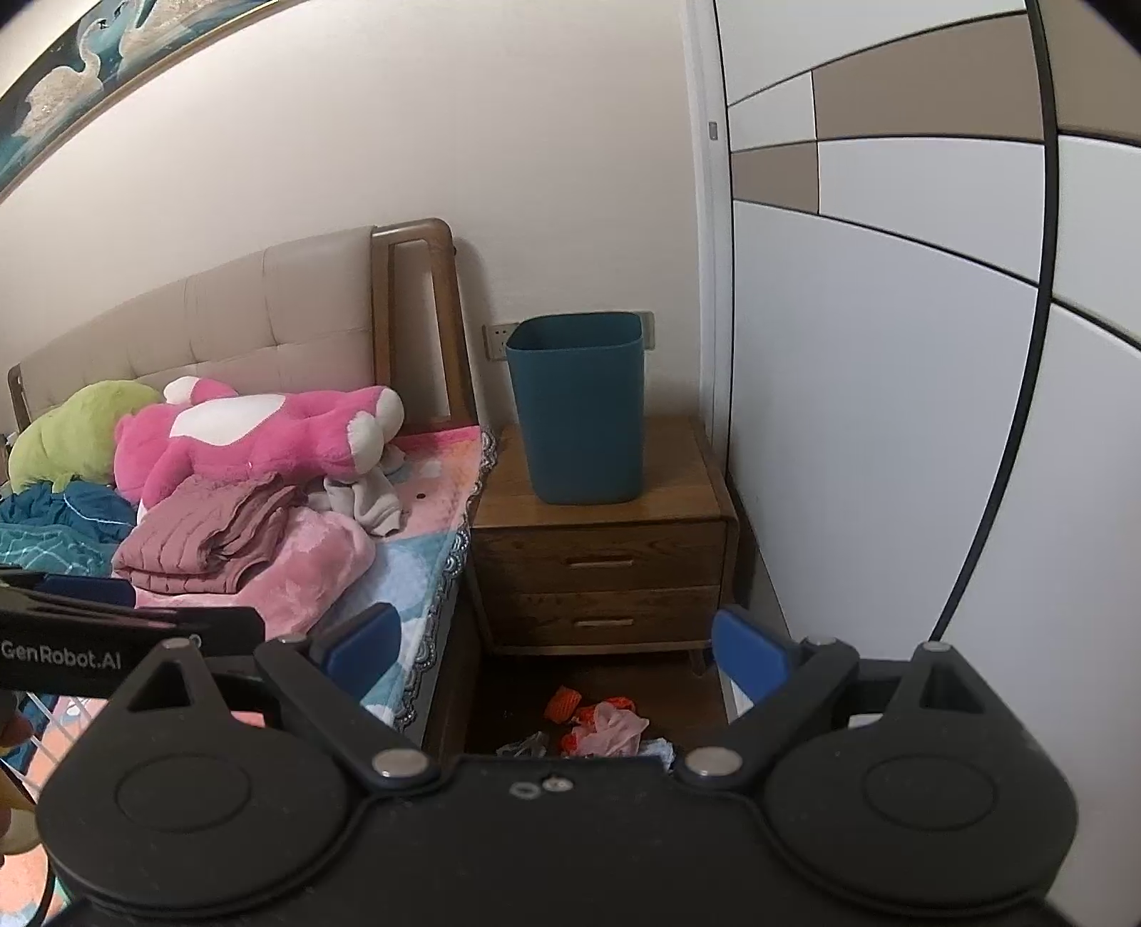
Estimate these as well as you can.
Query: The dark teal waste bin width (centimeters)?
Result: The dark teal waste bin is roughly 19.4 cm across.
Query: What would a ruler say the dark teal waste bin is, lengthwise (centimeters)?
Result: The length of the dark teal waste bin is about 33.7 cm.
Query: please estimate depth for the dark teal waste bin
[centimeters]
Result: The camera sees the dark teal waste bin at a depth of 74.0 cm.
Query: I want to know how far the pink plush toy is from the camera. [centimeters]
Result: By my estimate, the pink plush toy is 77.9 cm from the camera.
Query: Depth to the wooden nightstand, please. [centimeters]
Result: The wooden nightstand lies at roughly 93.7 cm from the camera.
